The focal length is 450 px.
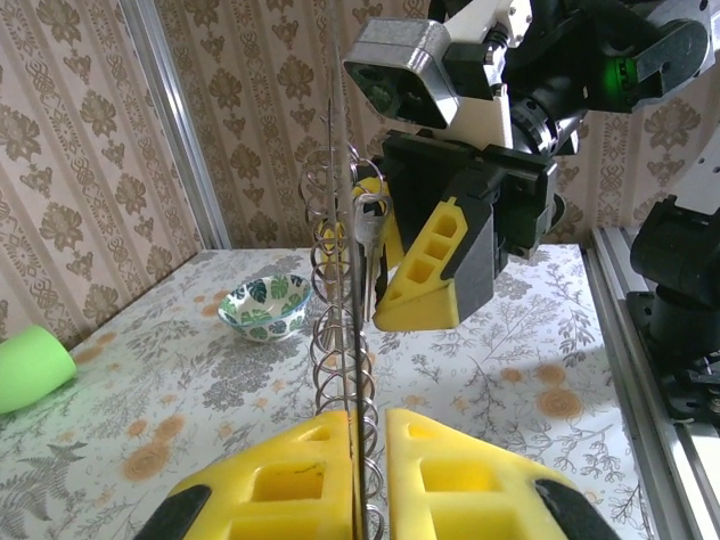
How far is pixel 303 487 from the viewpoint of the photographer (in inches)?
2.88

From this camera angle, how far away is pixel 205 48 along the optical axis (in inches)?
30.44

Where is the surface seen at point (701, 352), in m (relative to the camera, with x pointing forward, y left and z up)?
(0.411, -0.322, -0.078)

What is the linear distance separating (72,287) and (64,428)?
25.3 centimetres

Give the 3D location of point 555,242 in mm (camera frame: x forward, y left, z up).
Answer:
(750, -333, 48)

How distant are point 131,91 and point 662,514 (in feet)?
2.977

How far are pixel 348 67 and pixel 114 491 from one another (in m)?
0.423

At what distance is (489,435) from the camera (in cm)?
39.5

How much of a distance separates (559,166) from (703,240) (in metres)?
0.358

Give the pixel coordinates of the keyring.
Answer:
[368, 213]

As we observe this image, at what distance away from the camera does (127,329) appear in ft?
2.210

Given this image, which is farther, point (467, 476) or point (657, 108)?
point (657, 108)

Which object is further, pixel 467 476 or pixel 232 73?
pixel 232 73

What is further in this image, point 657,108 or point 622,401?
point 657,108

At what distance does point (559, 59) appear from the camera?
25.6 cm

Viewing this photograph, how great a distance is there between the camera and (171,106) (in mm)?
817

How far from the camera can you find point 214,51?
0.770 meters

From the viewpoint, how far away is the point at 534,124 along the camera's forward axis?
0.238m
